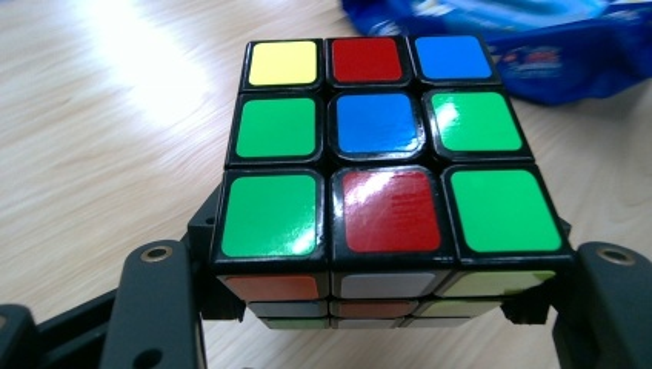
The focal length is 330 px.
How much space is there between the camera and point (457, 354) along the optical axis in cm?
13.2

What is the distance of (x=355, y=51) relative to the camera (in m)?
0.086

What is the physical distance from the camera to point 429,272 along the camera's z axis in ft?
0.197

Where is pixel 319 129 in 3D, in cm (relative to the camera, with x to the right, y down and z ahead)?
(-0.1, -1.2, 7.3)

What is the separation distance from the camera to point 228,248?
0.199 ft

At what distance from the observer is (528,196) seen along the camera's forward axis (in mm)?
64

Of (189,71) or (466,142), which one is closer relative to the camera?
(466,142)

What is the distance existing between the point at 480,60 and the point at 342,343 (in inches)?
4.46

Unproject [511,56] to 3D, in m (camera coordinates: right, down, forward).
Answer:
(0.118, -0.081, 0.209)

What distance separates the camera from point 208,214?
8.4cm

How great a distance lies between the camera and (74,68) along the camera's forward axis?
24.7 cm

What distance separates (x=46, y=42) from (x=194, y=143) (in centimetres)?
18.4

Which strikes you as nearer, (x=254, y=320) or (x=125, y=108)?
(x=254, y=320)

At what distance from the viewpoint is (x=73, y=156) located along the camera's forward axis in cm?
19.4

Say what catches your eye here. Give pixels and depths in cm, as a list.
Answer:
- cube [385, 177]: 6.7 cm

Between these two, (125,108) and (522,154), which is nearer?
(522,154)

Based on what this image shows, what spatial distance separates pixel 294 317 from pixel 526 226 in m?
0.060

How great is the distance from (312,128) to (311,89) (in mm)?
12
